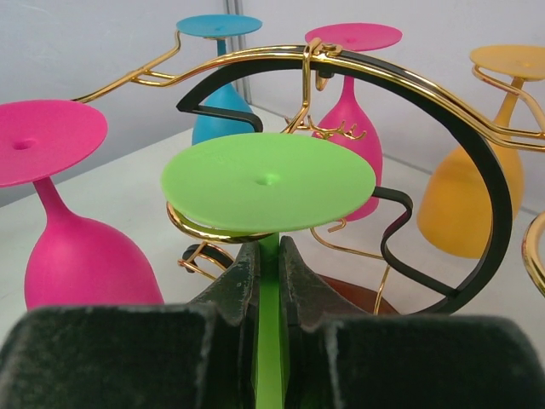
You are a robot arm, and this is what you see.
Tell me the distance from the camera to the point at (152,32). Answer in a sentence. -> The point at (152,32) is at a depth of 26.8 inches.
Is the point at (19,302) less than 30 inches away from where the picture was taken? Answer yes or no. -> yes
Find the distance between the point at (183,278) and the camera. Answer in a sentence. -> The distance between the lens and the point at (183,278) is 17.0 inches.
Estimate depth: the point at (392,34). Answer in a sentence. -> The image puts the point at (392,34) at a depth of 11.0 inches.
